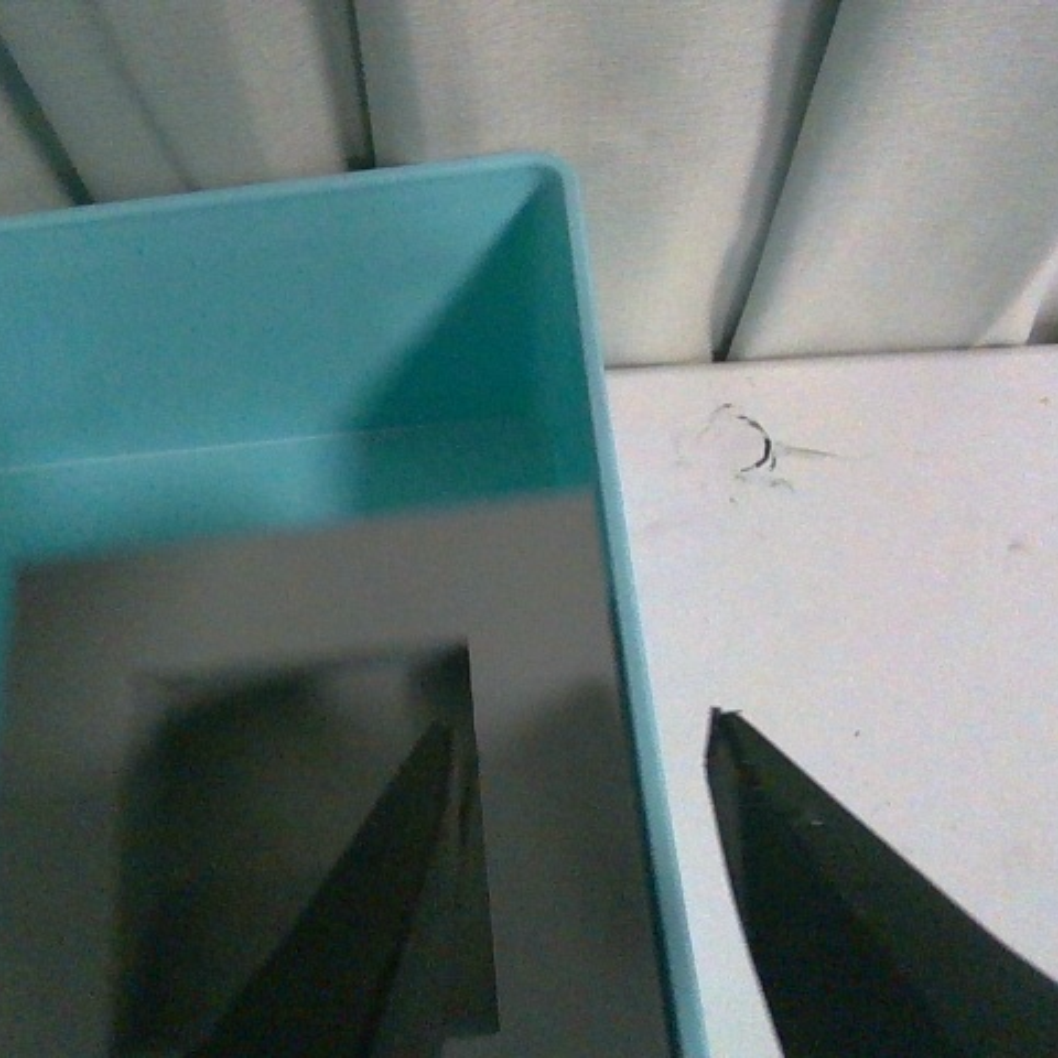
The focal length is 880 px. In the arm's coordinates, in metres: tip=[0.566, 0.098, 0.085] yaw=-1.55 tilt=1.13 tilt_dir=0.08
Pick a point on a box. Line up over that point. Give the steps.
Box: pixel (325, 353)
Spot straight below the gripper: (572, 960)
Error right in the picture ≈ -0.067 m
Error up in the picture ≈ 0.163 m
Picture right, in the arm's axes = (cos(yaw), sin(yaw)) = (cos(-1.55), sin(-1.55)) = (0.021, -1.000)
Picture up, in the arm's axes = (-sin(yaw), cos(yaw)) = (1.000, 0.021)
Move = error right × picture right + error up × picture up = -0.067 × (0.021, -1.000) + 0.163 × (1.000, 0.021) = (0.162, 0.070) m
Target = tip + move = (0.566, 0.098) + (0.162, 0.070) = (0.728, 0.168) m
Distance to move = √(0.162² + 0.070²) = 0.176 m
Lined up before moving (within 0.02 m)? 0.176 ≥ 0.02, so no
